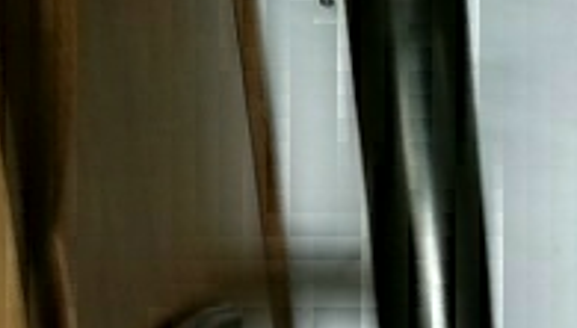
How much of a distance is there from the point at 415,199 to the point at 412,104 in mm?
16

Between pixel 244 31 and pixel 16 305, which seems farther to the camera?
pixel 244 31

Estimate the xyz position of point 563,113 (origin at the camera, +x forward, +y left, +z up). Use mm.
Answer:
(223, -69, 13)

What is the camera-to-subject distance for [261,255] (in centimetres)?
23.5

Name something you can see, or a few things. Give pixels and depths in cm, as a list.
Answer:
- handle [418, 131]: 15.0 cm

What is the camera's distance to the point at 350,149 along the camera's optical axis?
238mm

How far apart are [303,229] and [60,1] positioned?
0.388ft

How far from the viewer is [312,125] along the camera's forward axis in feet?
0.79

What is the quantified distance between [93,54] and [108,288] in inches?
1.48

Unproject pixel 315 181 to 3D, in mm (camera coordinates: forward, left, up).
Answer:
(242, -7, -5)

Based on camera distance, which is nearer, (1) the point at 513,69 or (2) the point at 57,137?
(2) the point at 57,137

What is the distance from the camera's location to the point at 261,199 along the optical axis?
9.36 inches

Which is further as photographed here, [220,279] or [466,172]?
[220,279]

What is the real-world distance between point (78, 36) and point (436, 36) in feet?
0.18

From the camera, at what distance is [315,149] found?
24.1 cm

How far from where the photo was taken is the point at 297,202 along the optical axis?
243 mm

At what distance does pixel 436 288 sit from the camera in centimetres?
15.3

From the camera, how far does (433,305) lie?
0.503ft
